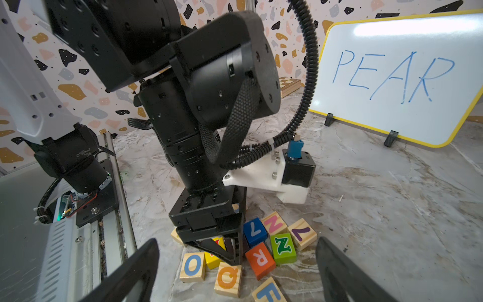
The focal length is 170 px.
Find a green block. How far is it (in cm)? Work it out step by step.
Location: (284, 253)
Edges: (272, 250), (294, 246)
Span in the image = sqrt((294 - 272)^2 + (250 - 246)^2) = 22 px
Actual span ≈ 2.9 cm
Distance from the camera = focal length * actual span / span in the image = 170 * 2.9 / 22 = 22.4 cm
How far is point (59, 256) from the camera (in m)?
0.279
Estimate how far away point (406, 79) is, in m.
0.341
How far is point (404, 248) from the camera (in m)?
0.221
